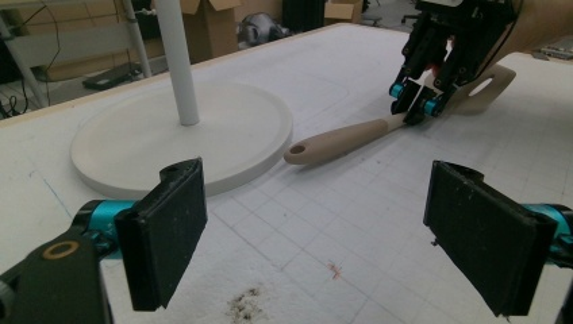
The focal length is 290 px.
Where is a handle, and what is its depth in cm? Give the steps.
Location: (333, 143)
Opposite edges: (341, 128), (349, 150)
Apparent span = sqrt((349 - 341)^2 + (150 - 128)^2) = 23 px
Real span: about 2.1 cm
Depth = focal length * real span / apparent span = 290 * 2.1 / 23 = 26.5 cm
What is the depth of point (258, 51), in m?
0.525
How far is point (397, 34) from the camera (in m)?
0.625
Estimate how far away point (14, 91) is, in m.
1.840
